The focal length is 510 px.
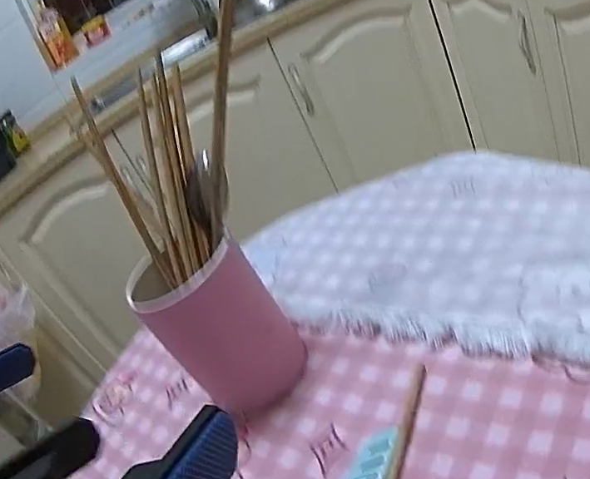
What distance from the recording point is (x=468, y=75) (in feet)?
4.086

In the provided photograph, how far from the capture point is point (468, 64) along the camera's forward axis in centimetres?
121.3

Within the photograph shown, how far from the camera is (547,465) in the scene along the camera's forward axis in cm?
21.6

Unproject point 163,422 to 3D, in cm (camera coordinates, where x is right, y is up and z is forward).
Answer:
(-11.0, -13.9, 38.0)

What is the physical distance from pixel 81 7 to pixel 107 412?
161.1 cm

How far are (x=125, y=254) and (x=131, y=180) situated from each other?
0.660 ft

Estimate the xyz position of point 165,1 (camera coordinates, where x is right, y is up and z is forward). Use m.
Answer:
(-0.472, 0.767, 1.539)

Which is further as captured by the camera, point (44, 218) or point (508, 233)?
point (44, 218)

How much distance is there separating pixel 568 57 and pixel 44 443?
0.997 metres

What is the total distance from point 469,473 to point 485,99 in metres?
1.177

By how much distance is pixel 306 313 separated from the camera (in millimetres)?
392

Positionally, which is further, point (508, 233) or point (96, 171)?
point (96, 171)

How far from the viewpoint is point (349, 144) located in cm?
135.7

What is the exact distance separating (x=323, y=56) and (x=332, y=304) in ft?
3.228

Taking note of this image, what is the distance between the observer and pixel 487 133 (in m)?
1.334

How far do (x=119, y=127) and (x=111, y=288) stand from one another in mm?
428

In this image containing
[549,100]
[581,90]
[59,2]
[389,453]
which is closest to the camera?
[389,453]

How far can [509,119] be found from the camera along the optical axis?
1176mm

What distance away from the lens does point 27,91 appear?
155.1 cm

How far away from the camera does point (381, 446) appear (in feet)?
0.888

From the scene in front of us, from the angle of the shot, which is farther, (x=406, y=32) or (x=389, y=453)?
(x=406, y=32)

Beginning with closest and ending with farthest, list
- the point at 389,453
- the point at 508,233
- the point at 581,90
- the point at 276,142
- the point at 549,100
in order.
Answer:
the point at 389,453
the point at 508,233
the point at 581,90
the point at 549,100
the point at 276,142

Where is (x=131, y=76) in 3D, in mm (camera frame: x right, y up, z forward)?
(-553, 510, 1550)
